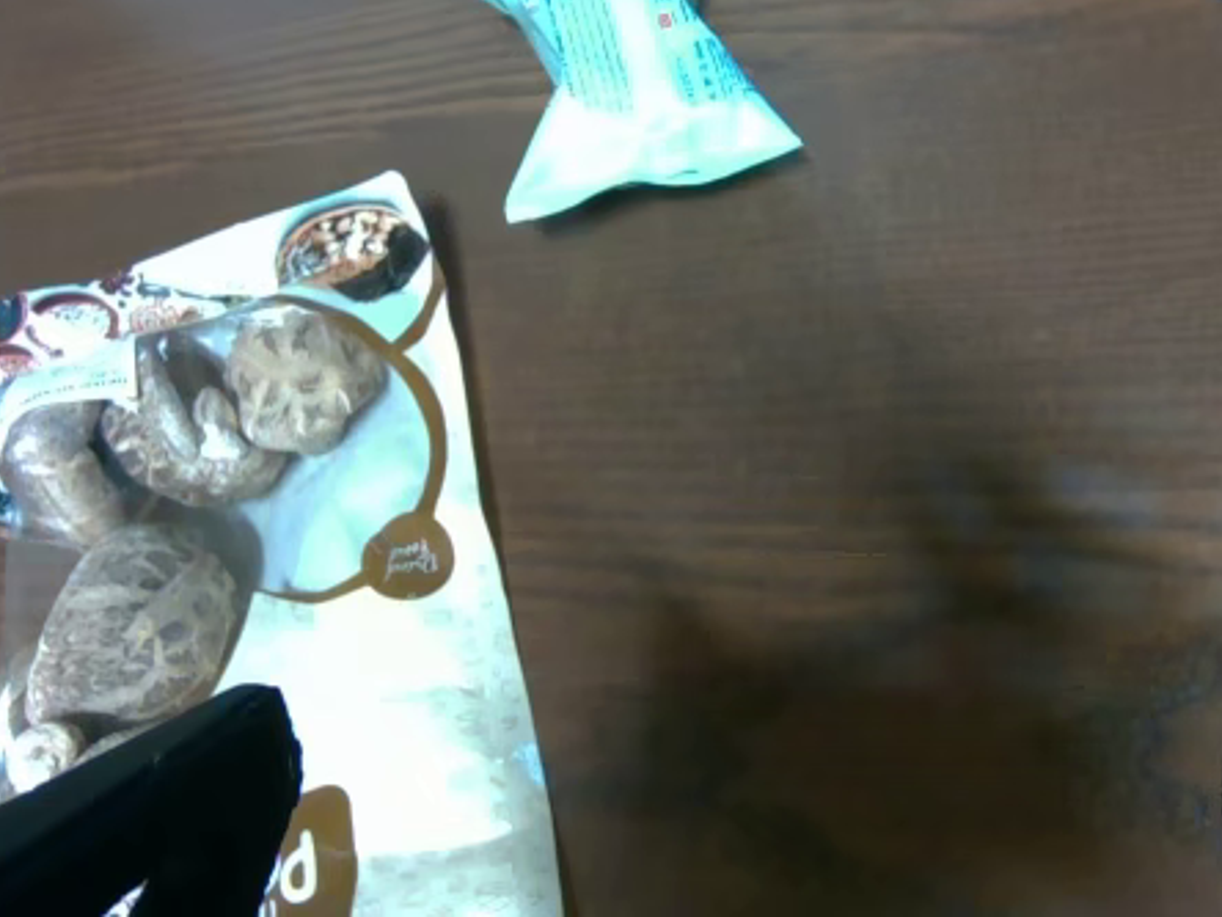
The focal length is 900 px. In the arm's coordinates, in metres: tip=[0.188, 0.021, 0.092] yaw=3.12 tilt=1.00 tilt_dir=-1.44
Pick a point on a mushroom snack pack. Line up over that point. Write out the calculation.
Mushroom snack pack: at (188, 419)
Where the gripper would land: (820, 837)
Gap right in the image ≈ -0.154 m
Gap up in the image ≈ 0.095 m
Image right, in the arm's axes = (cos(yaw), sin(yaw)) = (cos(3.12), sin(3.12)) = (-1.000, 0.022)
Image up, in the arm's axes = (-sin(yaw), cos(yaw)) = (-0.022, -1.000)
Move = gap right · image right + gap up · image up = -0.154 · (-1.000, 0.022) + 0.095 · (-0.022, -1.000) = (0.152, -0.098) m
Target = tip + move = (0.188, 0.021) + (0.152, -0.098) = (0.340, -0.077) m
Length of the move = √(0.152² + (-0.098)²) = 0.181 m
Lined up to begin with (within 0.02 m)? 0.181 ≥ 0.02, so no
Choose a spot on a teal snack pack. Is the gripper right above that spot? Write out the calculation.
Teal snack pack: at (664, 119)
Where the gripper would land: (820, 837)
Gap right in the image ≈ -0.033 m
Gap up in the image ≈ 0.186 m
Image right, in the arm's axes = (cos(yaw), sin(yaw)) = (cos(3.12), sin(3.12)) = (-1.000, 0.022)
Image up, in the arm's axes = (-sin(yaw), cos(yaw)) = (-0.022, -1.000)
Move = gap right · image right + gap up · image up = -0.033 · (-1.000, 0.022) + 0.186 · (-0.022, -1.000) = (0.029, -0.187) m
Target = tip + move = (0.188, 0.021) + (0.029, -0.187) = (0.217, -0.166) m
Length of the move = √(0.029² + (-0.187)²) = 0.189 m
Lined up (within 0.02 m)? 0.189 ≥ 0.02, so no
